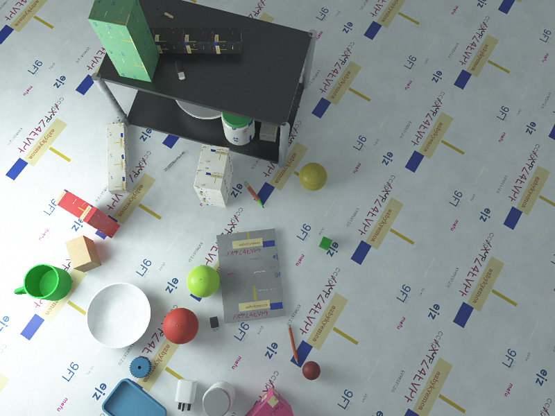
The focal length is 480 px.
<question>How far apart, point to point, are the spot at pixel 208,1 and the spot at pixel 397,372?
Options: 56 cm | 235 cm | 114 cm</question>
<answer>114 cm</answer>
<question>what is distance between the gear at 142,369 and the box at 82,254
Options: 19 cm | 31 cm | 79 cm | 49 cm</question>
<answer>31 cm</answer>
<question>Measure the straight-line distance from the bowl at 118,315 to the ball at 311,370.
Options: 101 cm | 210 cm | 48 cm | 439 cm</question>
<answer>48 cm</answer>
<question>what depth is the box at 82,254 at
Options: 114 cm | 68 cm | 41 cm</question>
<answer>114 cm</answer>
